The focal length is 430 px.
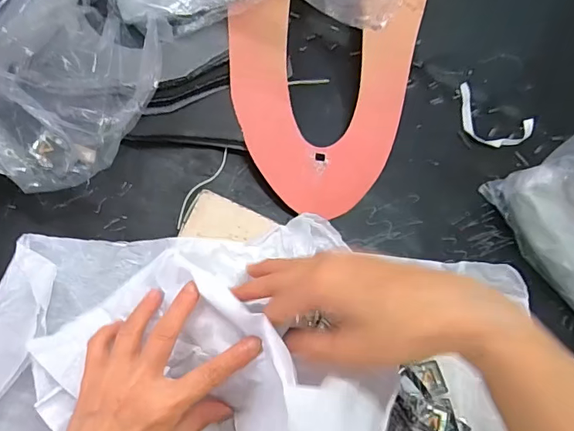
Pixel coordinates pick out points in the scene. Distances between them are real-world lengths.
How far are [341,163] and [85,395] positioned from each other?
1.038 ft

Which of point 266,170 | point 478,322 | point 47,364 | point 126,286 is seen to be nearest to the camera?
point 478,322

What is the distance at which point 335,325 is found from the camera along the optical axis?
258 mm

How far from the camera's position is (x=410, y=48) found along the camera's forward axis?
0.49m

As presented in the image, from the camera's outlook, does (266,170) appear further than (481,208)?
No

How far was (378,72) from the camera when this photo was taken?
1.591 ft

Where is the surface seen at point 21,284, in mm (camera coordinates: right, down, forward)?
(-219, 55, 321)

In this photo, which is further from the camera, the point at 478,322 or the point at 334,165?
the point at 334,165

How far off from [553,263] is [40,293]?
0.47 meters

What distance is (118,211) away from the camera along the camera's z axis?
38.9 cm

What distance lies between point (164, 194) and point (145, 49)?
132 mm

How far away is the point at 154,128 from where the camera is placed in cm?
40.7

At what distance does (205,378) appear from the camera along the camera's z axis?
28.2cm

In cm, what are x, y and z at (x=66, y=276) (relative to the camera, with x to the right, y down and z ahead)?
(-19.5, 5.3, 35.1)

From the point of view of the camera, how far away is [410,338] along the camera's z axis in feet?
0.80

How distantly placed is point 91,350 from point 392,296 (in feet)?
0.70

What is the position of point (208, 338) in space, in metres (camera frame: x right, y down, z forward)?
(-0.058, 0.091, 0.308)

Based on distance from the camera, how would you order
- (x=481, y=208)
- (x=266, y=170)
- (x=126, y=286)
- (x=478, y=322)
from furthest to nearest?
(x=481, y=208) > (x=266, y=170) > (x=126, y=286) > (x=478, y=322)

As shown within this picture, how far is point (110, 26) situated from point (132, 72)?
0.05 m

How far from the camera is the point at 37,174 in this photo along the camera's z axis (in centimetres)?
35.8

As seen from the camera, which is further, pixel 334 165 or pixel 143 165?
pixel 334 165

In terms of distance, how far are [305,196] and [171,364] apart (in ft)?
0.68

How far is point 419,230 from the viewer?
46.4cm
